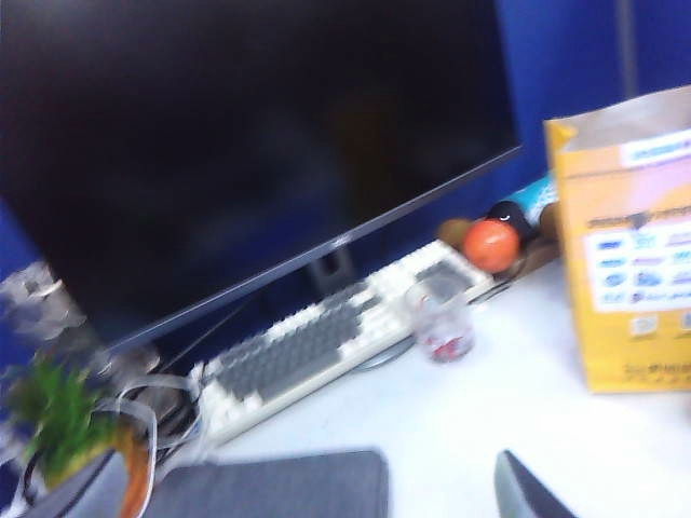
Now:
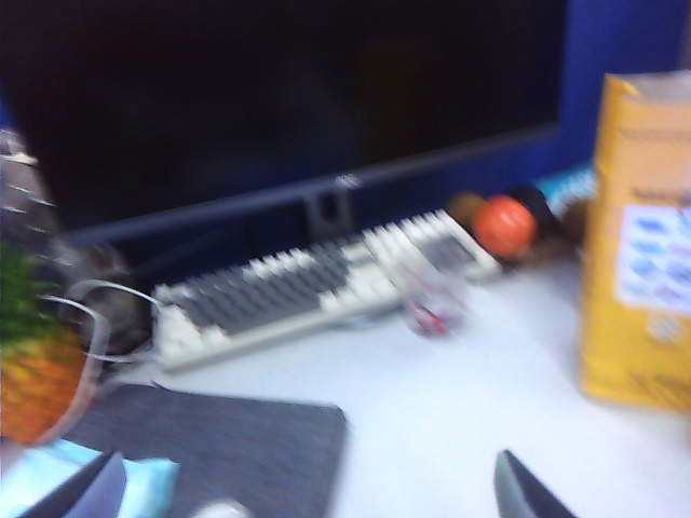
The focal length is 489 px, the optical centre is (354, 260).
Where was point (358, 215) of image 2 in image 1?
[358, 261]
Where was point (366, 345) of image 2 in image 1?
[389, 384]
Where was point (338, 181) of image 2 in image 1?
[332, 242]
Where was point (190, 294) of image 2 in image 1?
[223, 369]
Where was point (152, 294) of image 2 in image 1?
[191, 375]
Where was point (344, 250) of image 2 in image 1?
[352, 298]
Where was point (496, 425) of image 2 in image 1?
[517, 437]
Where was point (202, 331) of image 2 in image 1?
[240, 401]
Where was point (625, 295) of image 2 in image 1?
[603, 305]
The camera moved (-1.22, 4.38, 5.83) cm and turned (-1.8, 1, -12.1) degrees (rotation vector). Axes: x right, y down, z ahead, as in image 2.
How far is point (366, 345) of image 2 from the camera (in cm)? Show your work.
In image 1: (389, 384)
Lens distortion: small
Without the rotation = (389, 384) rotated by (1.8, -1, 12.1) degrees = (355, 371)
Disparity in y = 371 - 345 = 26 px
Pixels from centre = 371 - 260 = 111 px
Depth = (focal length * move down - pixels from centre * move ahead) / disparity = (489 * 4.38 - 111 * 5.83) / 26 = (2141.82 - 647.13) / 26 = 1494.69 / 26 = 57.5 cm
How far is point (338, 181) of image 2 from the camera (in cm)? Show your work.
In image 1: (332, 242)
Lens distortion: small
Without the rotation = (332, 242) rotated by (1.8, -1, 12.1) degrees = (329, 222)
Disparity in y = 222 - 181 = 41 px
Pixels from centre = 222 - 260 = -38 px
Depth = (focal length * move down - pixels from centre * move ahead) / disparity = (489 * 4.38 - (-38) * 5.83) / 41 = (2141.82 - (-221.54)) / 41 = 2363.36 / 41 = 57.6 cm
